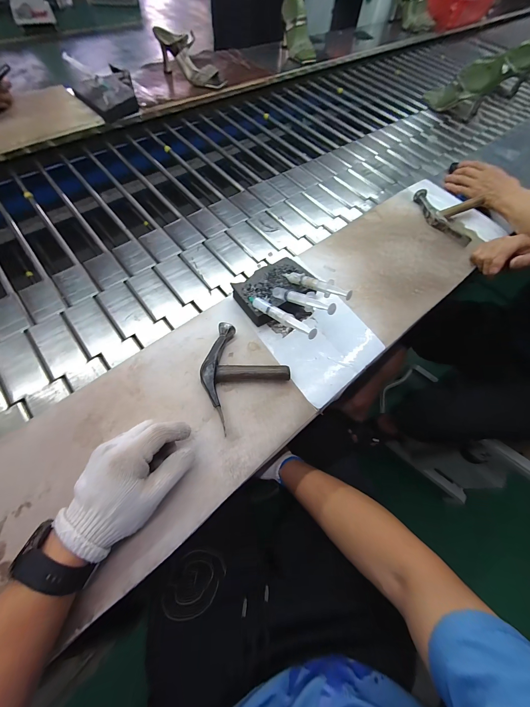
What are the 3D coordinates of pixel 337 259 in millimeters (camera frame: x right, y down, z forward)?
(145, -188, 530)

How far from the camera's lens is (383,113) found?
0.991 m

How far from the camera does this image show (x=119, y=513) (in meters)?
0.268

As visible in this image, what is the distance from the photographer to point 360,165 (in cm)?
80.5

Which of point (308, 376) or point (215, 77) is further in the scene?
point (215, 77)

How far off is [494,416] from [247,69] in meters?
1.337

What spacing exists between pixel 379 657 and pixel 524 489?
103.7 cm

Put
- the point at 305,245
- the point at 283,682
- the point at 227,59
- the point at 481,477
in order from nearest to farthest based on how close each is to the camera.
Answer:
the point at 283,682
the point at 305,245
the point at 481,477
the point at 227,59

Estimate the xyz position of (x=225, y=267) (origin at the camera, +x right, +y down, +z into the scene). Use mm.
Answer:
(-86, -189, 580)

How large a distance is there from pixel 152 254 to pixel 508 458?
0.989 m

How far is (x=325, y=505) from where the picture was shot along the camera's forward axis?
0.420 meters

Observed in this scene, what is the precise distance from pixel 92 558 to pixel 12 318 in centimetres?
46.0

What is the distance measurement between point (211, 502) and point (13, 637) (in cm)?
19.1

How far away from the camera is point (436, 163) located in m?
0.838

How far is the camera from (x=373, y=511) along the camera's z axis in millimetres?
382

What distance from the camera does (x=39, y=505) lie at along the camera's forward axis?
0.321 metres

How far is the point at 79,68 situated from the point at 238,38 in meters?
0.956

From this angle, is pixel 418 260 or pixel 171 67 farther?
pixel 171 67

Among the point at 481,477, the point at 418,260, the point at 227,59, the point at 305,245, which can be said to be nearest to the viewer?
the point at 418,260

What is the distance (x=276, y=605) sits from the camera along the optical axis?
1.431ft

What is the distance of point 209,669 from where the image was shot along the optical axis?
0.402m

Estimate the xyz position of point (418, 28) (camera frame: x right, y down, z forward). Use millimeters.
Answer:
(747, -1578, 1283)

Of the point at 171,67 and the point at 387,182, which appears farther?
the point at 171,67
